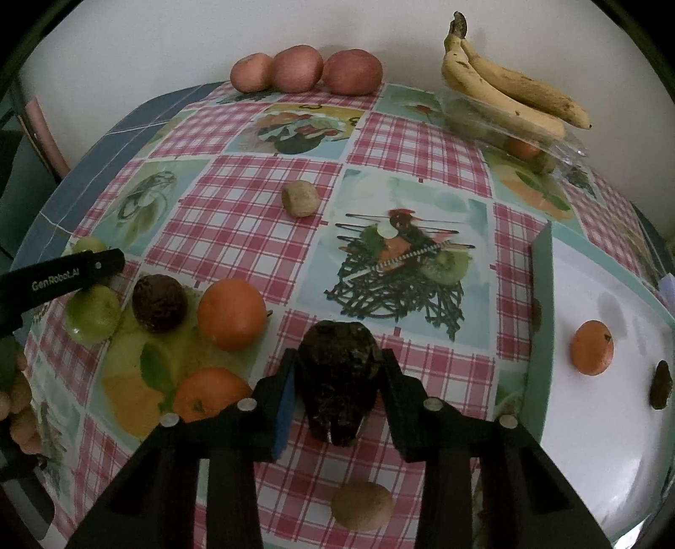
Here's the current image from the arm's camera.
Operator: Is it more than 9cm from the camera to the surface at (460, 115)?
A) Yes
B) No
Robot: A
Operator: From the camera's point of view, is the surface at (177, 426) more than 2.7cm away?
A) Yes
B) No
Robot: A
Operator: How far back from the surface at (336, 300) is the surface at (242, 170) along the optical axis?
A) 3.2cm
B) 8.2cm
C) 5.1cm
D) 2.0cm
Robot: C
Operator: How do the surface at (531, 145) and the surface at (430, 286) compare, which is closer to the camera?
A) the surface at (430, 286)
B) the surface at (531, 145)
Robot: A
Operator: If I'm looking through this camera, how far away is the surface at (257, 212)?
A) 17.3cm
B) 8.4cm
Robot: A
